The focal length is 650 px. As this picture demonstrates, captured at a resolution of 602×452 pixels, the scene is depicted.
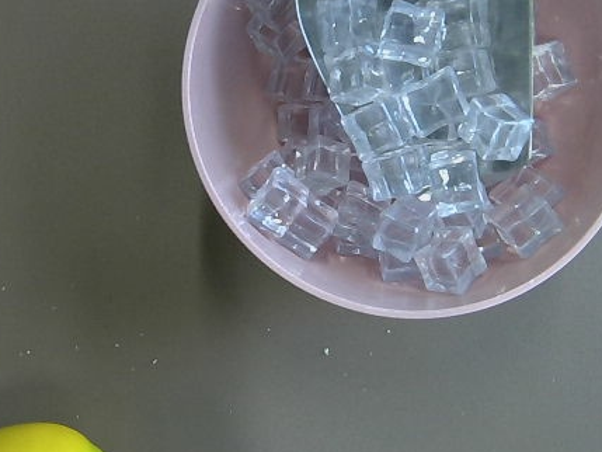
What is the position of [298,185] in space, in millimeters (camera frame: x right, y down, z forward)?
(-1, -19, 311)

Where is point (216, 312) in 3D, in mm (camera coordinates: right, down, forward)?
(-49, 50, 375)

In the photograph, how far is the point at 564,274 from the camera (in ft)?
1.249

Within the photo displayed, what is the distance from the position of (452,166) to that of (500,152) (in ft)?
0.072

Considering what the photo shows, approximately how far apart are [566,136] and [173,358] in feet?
0.799

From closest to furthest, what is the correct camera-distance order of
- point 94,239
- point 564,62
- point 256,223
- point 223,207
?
point 223,207 < point 256,223 < point 564,62 < point 94,239

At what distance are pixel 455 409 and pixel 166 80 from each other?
253 millimetres

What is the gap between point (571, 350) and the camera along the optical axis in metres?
0.380

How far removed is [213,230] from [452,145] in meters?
0.150

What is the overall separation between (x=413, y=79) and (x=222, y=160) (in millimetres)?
95

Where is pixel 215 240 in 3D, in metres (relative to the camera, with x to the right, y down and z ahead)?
(-0.050, 0.009, 0.376)

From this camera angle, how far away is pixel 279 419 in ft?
1.229

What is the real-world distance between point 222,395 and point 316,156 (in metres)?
0.151

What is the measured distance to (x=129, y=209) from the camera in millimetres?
374

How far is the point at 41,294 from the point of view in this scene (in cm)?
37.2

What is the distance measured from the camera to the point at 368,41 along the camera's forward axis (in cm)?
29.1

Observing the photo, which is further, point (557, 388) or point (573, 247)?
point (557, 388)

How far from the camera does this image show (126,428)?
0.372 metres

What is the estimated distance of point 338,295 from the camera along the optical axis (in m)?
0.281

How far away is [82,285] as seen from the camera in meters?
0.373

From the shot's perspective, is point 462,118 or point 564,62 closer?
point 462,118

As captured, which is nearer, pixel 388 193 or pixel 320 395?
pixel 388 193

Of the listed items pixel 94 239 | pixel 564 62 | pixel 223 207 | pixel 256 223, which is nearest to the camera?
pixel 223 207
